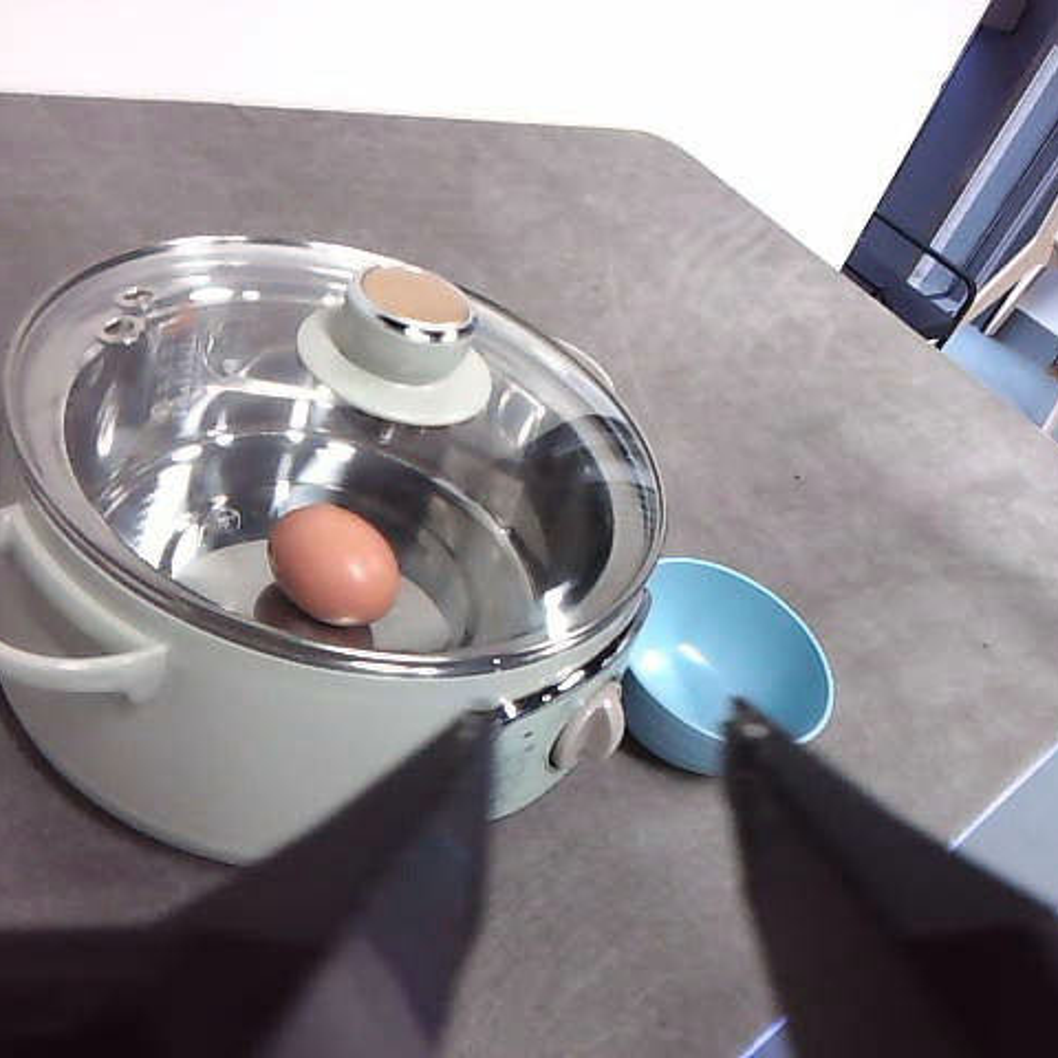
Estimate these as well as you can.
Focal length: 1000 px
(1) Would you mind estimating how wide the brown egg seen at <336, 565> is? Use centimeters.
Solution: About 5.5 cm
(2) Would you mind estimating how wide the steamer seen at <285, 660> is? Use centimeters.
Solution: About 20.5 cm
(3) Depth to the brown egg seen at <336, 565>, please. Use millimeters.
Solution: About 389 mm
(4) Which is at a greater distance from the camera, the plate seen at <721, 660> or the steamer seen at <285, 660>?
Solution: The plate
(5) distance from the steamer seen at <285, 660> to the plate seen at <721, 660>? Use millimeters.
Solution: About 286 mm
